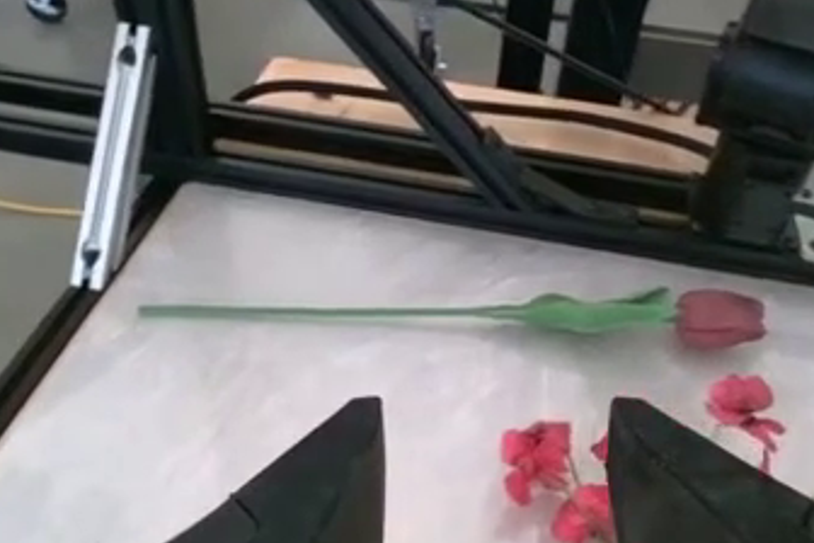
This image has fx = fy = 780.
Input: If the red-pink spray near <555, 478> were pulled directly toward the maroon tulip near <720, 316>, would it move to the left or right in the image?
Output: right
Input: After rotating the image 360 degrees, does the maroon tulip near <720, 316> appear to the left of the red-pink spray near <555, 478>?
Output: no
